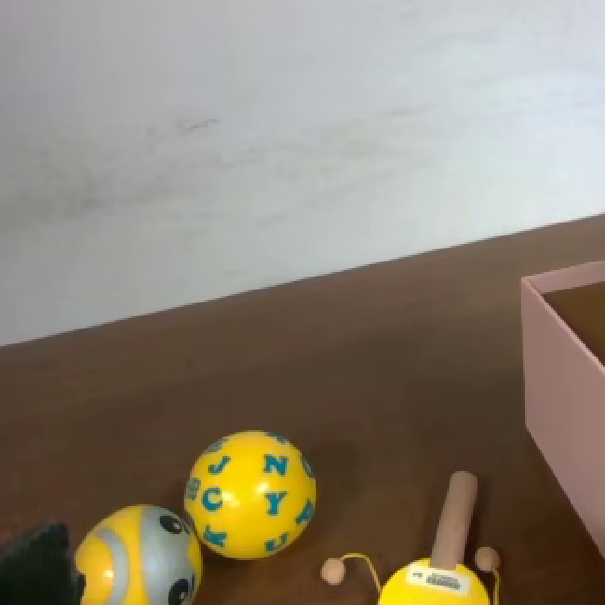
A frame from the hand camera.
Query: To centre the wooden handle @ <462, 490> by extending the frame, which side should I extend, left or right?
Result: Right.
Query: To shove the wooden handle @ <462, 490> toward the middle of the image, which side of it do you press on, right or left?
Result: Right.
